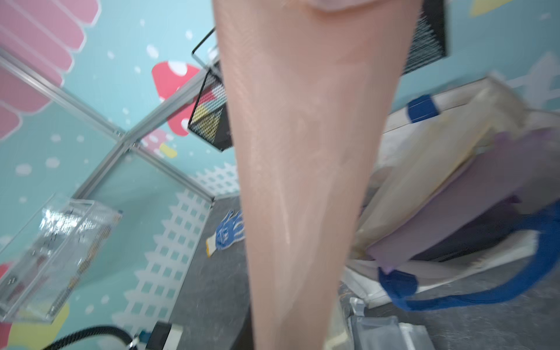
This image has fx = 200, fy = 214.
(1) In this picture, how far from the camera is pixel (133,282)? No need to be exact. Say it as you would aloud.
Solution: Sixty-nine centimetres
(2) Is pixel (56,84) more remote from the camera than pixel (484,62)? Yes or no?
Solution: Yes
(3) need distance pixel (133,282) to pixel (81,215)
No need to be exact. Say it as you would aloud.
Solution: Thirty centimetres
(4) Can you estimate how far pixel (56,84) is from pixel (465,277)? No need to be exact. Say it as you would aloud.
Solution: One hundred fourteen centimetres
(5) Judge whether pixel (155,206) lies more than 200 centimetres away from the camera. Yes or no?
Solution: No
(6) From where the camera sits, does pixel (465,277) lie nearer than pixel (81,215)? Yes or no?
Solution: Yes
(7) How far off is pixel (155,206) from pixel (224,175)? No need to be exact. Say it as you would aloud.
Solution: Thirty centimetres
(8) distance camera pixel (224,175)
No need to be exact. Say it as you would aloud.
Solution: Eighty-two centimetres
